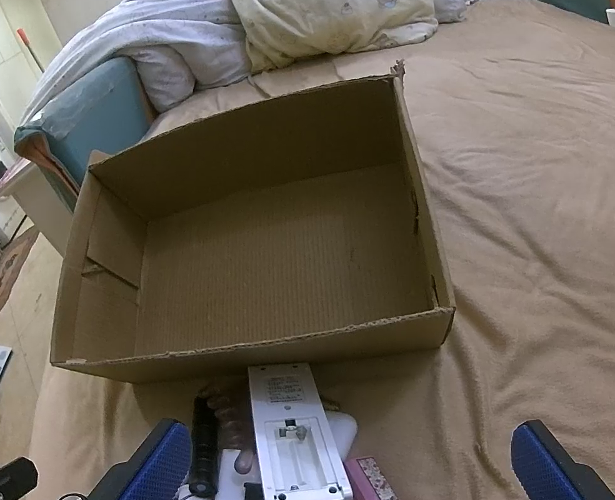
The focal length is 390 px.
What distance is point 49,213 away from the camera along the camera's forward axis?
2.998 ft

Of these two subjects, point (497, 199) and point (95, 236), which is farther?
point (497, 199)

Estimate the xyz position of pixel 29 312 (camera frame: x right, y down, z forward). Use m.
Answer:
(-1.291, 0.219, 1.422)

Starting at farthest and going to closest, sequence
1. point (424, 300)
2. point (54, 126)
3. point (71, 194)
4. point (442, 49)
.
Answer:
point (442, 49) → point (71, 194) → point (54, 126) → point (424, 300)

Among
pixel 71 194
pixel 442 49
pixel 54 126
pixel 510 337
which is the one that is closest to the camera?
pixel 510 337

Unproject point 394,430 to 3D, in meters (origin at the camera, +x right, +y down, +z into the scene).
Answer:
(0.055, 0.117, 0.226)

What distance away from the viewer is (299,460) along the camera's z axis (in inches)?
7.25

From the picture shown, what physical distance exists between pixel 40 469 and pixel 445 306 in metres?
0.413

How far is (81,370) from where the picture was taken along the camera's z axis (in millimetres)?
253

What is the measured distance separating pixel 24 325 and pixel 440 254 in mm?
1820

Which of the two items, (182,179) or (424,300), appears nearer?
(424,300)

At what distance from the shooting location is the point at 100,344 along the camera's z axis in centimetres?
29.6

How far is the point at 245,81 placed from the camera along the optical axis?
3.165 feet

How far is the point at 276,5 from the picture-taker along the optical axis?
0.828 m

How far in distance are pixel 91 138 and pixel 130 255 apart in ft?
1.475

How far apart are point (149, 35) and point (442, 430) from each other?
1.031 meters

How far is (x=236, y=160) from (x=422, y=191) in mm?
182

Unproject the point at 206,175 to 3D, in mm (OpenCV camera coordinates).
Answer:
(-95, -71, 350)

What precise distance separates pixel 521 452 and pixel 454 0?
1262 millimetres

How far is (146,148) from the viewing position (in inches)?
12.10

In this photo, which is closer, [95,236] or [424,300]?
[424,300]

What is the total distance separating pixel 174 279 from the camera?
0.360 metres

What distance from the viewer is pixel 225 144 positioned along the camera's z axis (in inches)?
12.40
